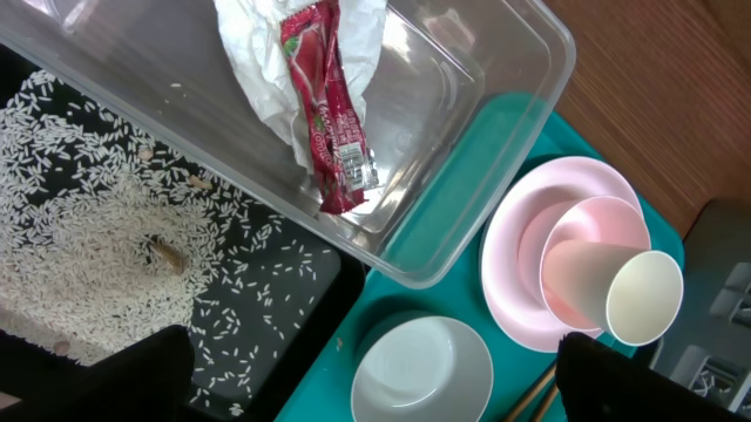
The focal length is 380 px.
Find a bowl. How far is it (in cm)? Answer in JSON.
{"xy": [424, 375], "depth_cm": 34.5}
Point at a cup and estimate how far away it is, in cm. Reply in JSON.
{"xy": [616, 281], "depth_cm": 28.0}
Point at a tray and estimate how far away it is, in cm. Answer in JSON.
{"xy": [452, 299], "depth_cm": 34.9}
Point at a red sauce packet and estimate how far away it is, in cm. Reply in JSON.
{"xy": [343, 165], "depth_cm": 27.0}
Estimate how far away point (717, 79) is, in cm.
40.8
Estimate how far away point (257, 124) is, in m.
0.28
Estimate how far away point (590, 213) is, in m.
0.36
